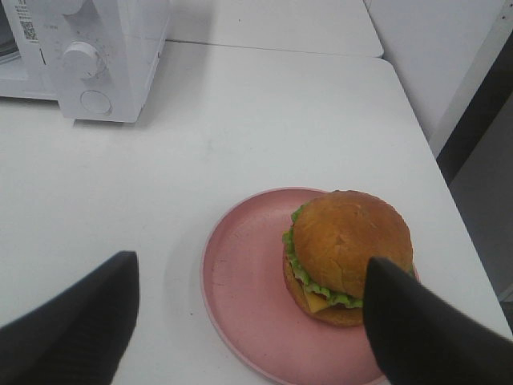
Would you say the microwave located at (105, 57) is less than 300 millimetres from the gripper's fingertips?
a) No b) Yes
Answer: a
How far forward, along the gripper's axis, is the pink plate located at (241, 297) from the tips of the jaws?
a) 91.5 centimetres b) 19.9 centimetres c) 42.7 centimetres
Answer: b
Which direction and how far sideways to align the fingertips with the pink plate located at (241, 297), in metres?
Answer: 0.014 metres to the left.
